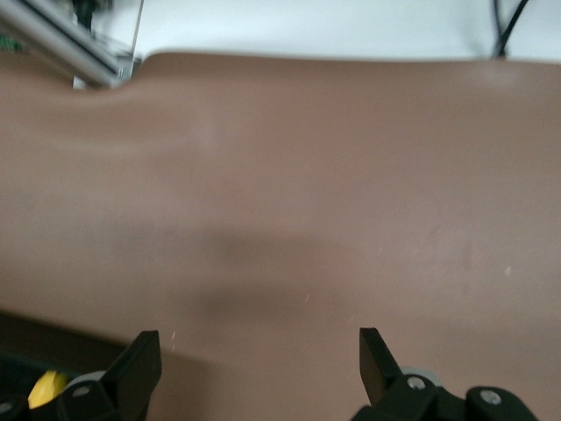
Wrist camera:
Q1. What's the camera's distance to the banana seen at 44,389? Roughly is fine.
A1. 14 inches.

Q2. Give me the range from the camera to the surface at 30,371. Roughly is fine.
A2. 15 inches.

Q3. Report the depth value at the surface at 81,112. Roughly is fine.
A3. 17 inches.

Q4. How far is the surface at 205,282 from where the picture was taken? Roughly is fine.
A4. 15 inches.

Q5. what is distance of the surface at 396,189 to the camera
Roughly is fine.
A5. 14 inches.

